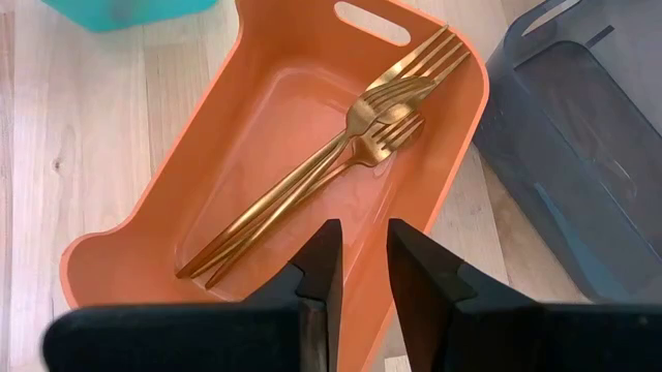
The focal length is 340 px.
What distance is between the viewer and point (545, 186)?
0.200 metres

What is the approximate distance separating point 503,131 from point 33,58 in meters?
0.336

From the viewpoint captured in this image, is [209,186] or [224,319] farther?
[209,186]

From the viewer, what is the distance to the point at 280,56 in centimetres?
23.8

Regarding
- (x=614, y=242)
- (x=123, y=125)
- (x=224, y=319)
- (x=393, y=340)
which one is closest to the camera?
(x=224, y=319)

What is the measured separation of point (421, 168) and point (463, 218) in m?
0.056

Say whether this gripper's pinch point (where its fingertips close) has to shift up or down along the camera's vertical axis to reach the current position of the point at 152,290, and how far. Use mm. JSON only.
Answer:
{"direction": "down", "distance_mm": 42}

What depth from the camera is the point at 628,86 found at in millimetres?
255

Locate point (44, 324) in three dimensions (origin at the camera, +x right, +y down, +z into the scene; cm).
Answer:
(-18.4, 9.1, 21.5)

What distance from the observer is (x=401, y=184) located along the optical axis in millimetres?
228

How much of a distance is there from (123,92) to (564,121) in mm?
328

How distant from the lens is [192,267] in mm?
215

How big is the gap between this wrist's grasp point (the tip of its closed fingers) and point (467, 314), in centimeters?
5.3

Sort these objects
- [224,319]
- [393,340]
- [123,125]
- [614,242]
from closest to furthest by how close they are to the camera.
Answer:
[224,319]
[614,242]
[393,340]
[123,125]

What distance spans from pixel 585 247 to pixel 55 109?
36.6cm

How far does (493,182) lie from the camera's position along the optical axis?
24.0cm

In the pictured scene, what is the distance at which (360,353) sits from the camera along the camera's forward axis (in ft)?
0.482

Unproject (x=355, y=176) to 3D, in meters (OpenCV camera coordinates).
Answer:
(0.018, -0.006, 0.235)

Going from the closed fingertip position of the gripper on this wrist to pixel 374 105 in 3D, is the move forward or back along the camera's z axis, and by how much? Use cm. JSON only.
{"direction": "forward", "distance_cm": 7.4}

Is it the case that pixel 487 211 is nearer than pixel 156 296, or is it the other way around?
pixel 156 296

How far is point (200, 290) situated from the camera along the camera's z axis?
0.216 m

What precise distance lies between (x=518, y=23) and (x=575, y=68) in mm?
124

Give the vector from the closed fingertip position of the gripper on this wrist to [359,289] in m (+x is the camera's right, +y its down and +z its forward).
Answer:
(0.008, 0.048, 0.102)

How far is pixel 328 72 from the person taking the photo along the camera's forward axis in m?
0.246

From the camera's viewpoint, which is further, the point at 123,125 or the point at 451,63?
the point at 123,125

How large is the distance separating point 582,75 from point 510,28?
0.130 meters

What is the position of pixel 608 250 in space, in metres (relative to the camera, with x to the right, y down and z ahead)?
(0.152, 0.036, 0.181)
